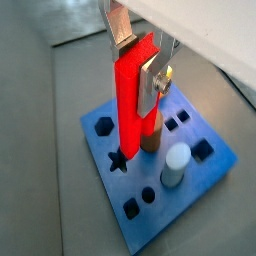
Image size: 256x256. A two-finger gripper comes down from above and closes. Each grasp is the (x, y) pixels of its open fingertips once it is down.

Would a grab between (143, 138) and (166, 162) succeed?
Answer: No

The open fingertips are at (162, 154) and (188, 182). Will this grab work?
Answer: Yes

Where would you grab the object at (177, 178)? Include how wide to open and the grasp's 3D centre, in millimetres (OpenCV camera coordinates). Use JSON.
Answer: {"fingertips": [[161, 155], [188, 181]], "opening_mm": 52, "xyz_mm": [82, 49, 260]}

